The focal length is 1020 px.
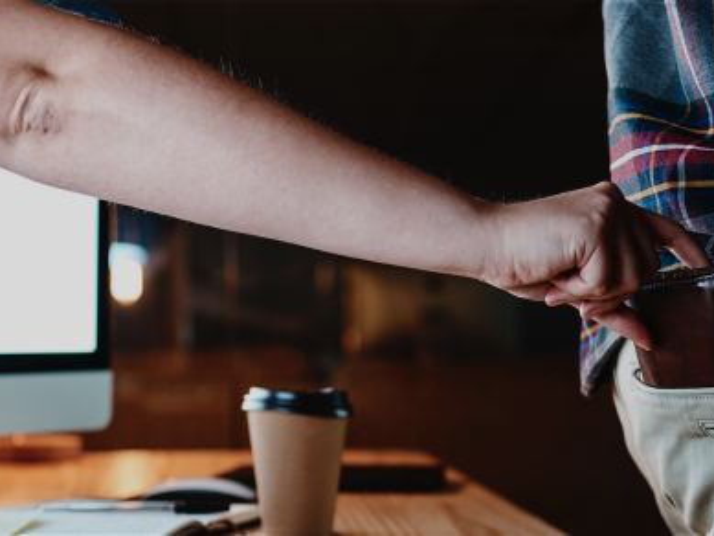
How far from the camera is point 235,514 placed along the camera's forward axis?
937mm

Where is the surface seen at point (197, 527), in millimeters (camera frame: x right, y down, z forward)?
(-128, 210, 847)

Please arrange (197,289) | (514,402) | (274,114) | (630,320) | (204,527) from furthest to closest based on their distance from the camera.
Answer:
(197,289), (514,402), (204,527), (630,320), (274,114)

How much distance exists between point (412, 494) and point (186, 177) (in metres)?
0.72

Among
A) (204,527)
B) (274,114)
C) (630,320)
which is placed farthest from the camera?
(204,527)

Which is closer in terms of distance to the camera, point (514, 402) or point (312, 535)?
point (312, 535)

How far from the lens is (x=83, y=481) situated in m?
1.30

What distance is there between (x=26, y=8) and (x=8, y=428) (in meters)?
0.62

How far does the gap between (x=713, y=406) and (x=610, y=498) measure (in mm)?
3631

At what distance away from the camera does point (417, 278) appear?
613cm

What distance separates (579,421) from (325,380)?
120cm

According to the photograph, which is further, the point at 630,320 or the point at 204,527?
the point at 204,527

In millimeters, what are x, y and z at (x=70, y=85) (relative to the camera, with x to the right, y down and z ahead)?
(-144, -92, 536)

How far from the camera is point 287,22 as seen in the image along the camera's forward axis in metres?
5.30

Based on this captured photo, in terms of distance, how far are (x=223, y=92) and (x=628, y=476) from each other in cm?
396

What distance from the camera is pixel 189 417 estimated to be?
9.32ft

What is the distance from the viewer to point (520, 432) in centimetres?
459

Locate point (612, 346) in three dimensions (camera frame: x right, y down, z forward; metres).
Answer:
(0.20, 0.06, 0.78)

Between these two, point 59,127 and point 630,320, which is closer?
point 59,127

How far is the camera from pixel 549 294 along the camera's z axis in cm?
62

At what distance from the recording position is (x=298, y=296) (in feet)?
19.6

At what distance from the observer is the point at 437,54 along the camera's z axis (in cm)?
566

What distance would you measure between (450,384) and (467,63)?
191 centimetres
